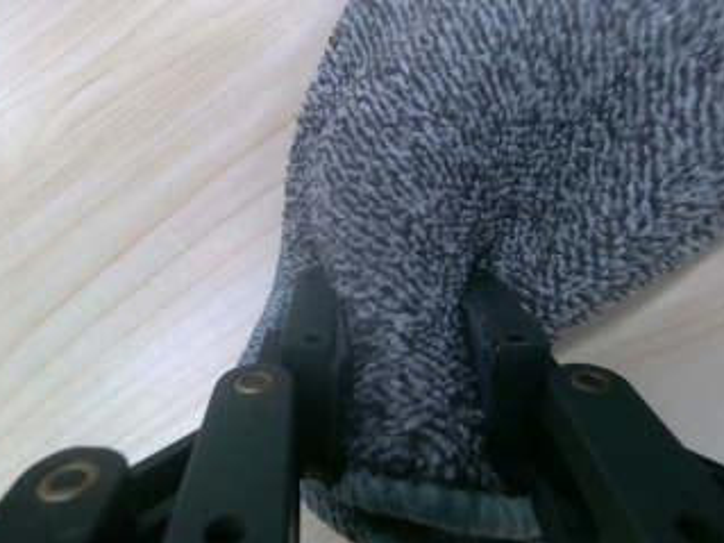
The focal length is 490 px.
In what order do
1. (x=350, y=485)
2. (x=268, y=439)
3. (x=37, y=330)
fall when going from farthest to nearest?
(x=37, y=330)
(x=350, y=485)
(x=268, y=439)

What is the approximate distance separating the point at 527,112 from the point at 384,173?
1.20 inches

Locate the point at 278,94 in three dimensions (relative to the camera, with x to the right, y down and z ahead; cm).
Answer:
(-2.5, -5.3, 14.6)

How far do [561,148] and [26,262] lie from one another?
151 mm

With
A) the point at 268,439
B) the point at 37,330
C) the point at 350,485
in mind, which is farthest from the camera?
the point at 37,330

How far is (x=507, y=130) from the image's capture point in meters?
0.094

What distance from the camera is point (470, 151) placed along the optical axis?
0.092m

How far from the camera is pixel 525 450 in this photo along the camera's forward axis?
7.7cm

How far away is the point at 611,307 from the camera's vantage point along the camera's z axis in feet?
0.397

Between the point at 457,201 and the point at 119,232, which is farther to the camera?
the point at 119,232

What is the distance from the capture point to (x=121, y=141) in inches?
5.89

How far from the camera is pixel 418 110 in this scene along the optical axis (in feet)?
0.299

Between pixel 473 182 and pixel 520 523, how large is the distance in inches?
2.30

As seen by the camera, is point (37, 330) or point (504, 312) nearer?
point (504, 312)

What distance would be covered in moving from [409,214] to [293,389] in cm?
3.8

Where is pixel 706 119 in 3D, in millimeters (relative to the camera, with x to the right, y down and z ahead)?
(64, -28, 93)

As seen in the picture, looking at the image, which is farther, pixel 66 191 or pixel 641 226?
pixel 66 191

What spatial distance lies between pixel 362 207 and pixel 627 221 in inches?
1.97

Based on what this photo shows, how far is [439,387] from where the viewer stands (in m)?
0.081

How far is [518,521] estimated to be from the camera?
79mm

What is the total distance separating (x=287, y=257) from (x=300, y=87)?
6.4cm

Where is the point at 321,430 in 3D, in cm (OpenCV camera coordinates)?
(-0.6, 2.5, 7.6)

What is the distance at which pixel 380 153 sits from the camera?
3.58 inches
